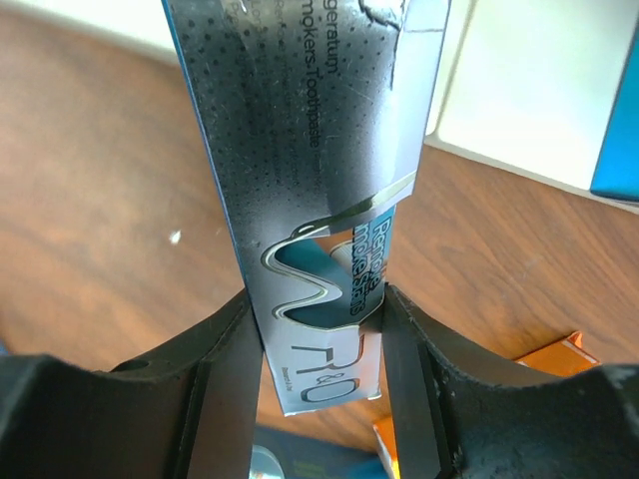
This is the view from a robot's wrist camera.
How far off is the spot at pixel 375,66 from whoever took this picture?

71 mm or so.

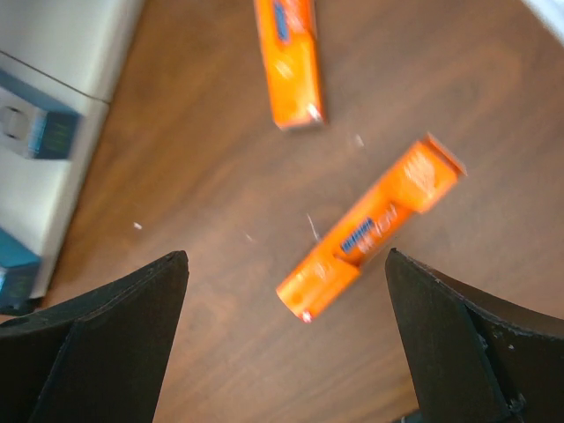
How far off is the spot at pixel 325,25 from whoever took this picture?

282 mm or so.

